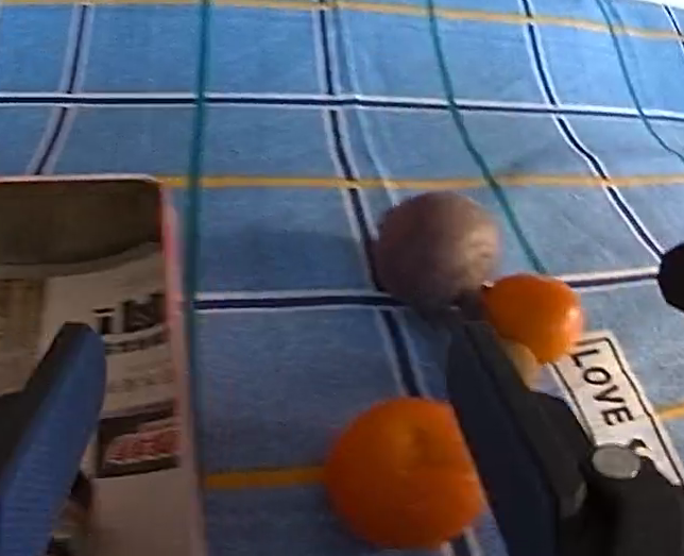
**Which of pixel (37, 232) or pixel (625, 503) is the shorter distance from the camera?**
Pixel (625, 503)

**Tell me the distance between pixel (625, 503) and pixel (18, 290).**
22.9 centimeters

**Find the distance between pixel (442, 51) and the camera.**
41.0 centimeters

